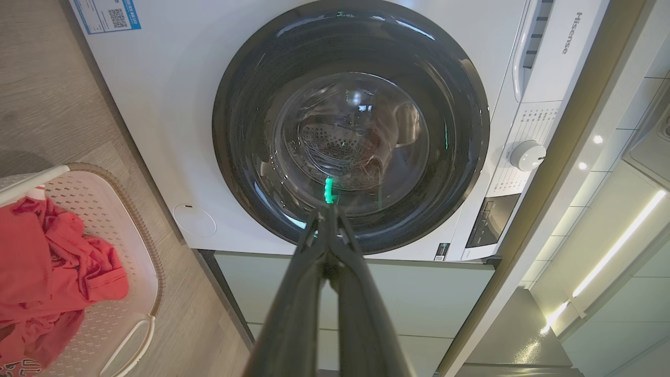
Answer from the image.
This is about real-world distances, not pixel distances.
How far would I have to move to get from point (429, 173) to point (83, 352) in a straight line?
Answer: ~64.7 centimeters
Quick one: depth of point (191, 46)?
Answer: ~40.8 centimeters
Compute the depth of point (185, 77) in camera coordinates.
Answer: ~43.8 centimeters
